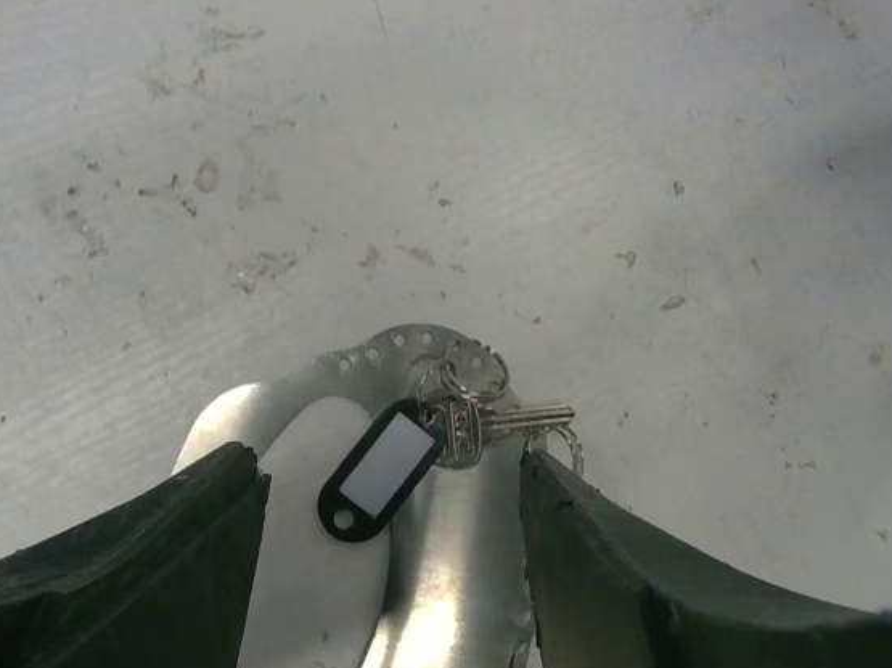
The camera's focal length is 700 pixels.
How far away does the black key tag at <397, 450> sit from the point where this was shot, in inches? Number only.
8.4
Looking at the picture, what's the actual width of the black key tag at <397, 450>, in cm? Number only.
2.2
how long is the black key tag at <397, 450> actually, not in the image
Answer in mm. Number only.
42
